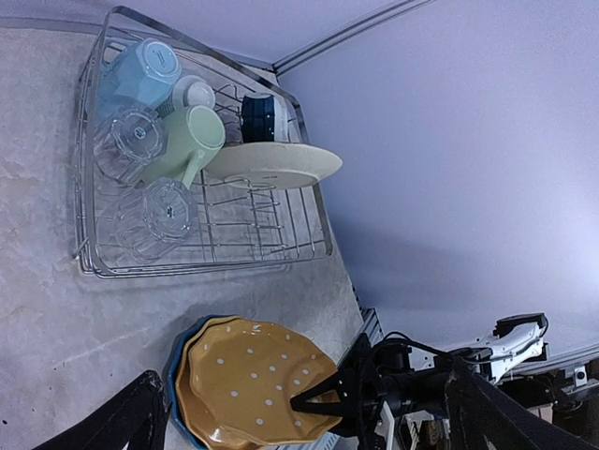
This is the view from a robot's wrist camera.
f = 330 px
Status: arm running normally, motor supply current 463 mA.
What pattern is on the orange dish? Small pale dots
Under 2 m from the camera, the surface at [357, 276]? Yes.
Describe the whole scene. A metal wire dish rack on a pale surface holds mugs, clear glasses and a whitish plate. Near it, an orange dish with a wavy rim rests on something blue, and a black and white robot gripper reaches in from the right. A plain pale wall or panel fills much of the right side.
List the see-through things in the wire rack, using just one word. Glasses
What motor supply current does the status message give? The motor supply current is 463 mA.
How do the blue plate at [176, 367] and the point at [257, 117] compare, which is closer to the camera? Use a full sentence. Checking the blue plate at [176, 367] against the point at [257, 117], the one with less depth is the blue plate.
What's the distance to the surface at [552, 99] from the camera position in m? Use a full sentence. The range from the camera to the surface at [552, 99] is 0.58 m.
